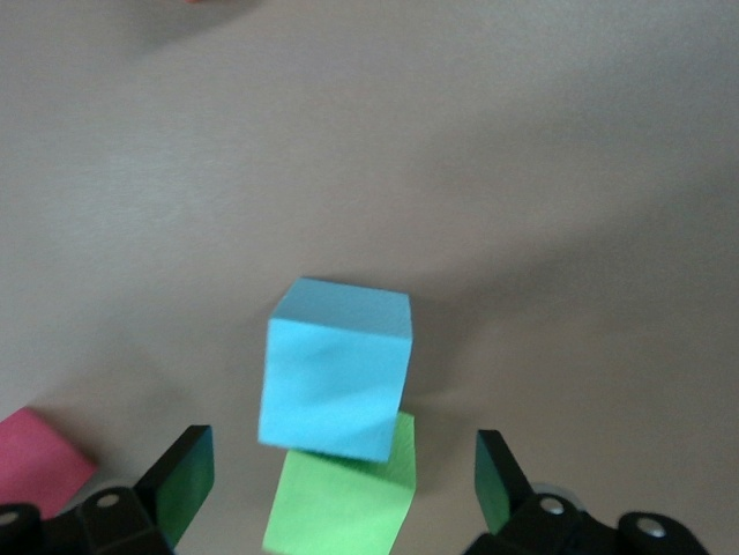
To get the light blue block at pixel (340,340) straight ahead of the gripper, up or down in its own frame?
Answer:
up
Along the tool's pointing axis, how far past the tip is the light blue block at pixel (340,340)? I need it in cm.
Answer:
2.1 centimetres
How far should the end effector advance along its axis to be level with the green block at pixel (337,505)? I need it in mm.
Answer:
34 millimetres
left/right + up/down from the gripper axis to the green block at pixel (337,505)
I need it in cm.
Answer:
left 0.6 centimetres, then down 4.2 centimetres
